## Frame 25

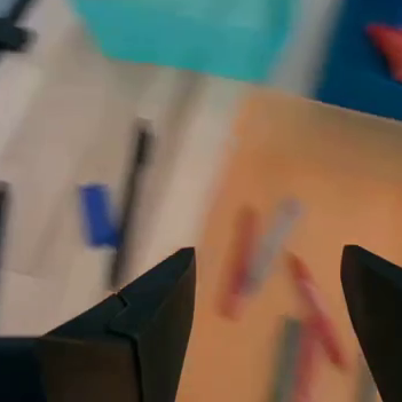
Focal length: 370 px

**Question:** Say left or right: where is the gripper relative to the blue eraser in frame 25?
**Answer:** right

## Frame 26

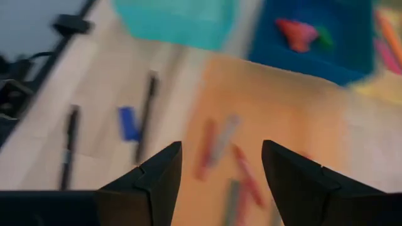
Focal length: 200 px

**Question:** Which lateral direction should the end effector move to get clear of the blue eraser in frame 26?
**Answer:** right

